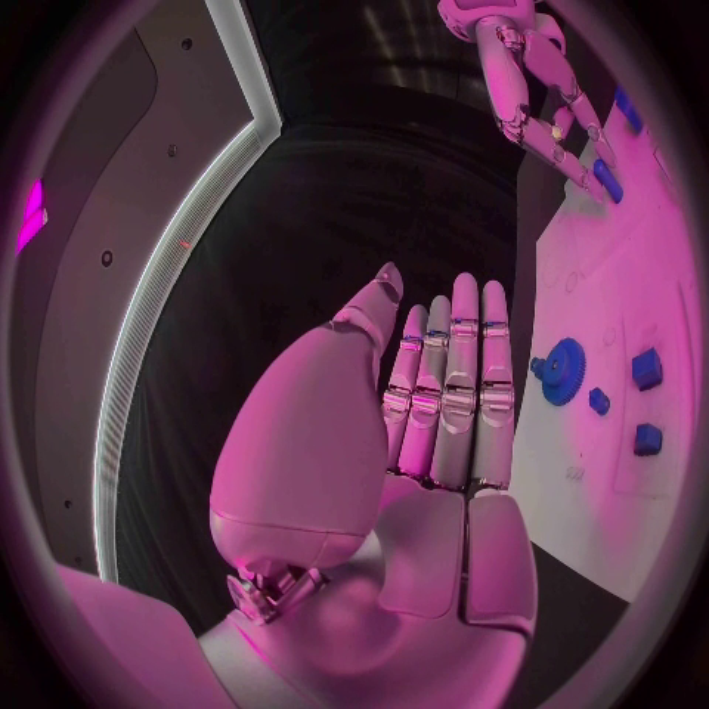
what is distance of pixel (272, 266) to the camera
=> 78.0 cm
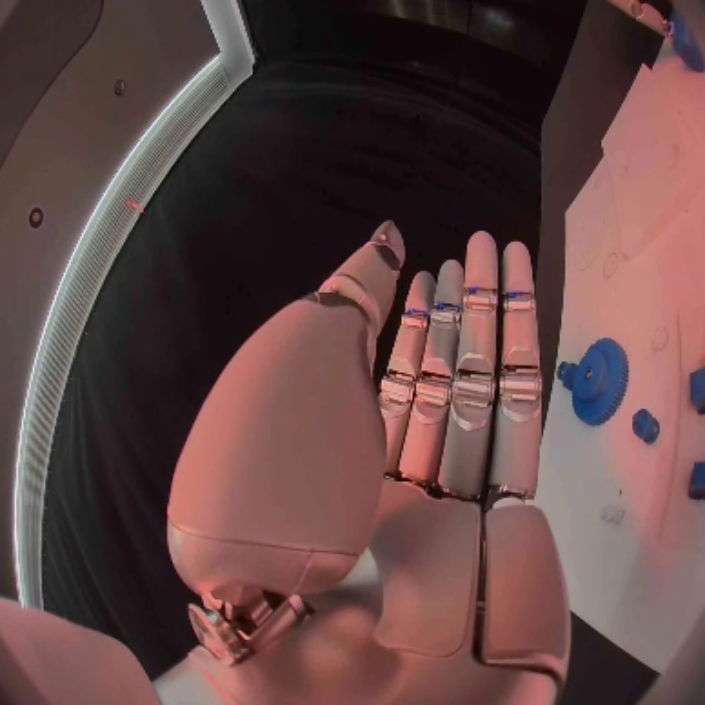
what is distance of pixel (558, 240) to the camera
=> 27.1 cm
